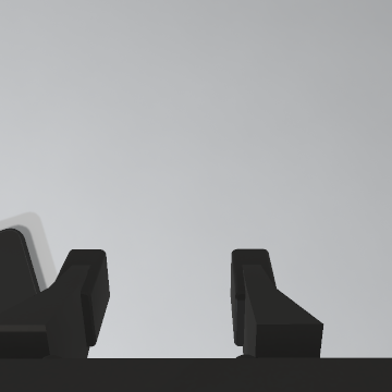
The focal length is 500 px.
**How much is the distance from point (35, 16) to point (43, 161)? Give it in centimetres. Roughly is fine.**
My estimate is 13 cm.

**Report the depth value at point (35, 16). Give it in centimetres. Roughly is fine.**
Somewhere near 42 cm.

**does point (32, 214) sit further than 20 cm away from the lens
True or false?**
True

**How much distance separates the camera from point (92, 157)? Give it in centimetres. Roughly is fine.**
40 cm from the camera.

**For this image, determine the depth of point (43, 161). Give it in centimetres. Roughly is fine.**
Maybe 39 cm.

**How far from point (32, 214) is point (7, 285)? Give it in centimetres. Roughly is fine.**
Looks like 6 cm.

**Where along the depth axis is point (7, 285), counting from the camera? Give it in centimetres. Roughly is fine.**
36 cm.

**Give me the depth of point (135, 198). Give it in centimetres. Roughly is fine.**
Roughly 39 cm.

